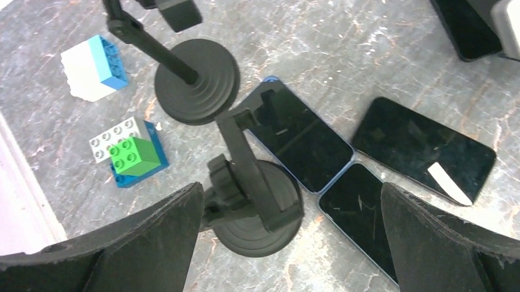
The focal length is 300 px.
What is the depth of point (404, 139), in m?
0.339
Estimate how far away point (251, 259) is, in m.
0.353
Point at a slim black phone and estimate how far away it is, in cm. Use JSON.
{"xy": [350, 199], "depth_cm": 33.8}
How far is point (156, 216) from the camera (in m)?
0.099
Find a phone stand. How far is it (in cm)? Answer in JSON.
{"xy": [198, 76], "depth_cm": 37.5}
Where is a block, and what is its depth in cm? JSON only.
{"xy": [93, 66], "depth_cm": 38.4}
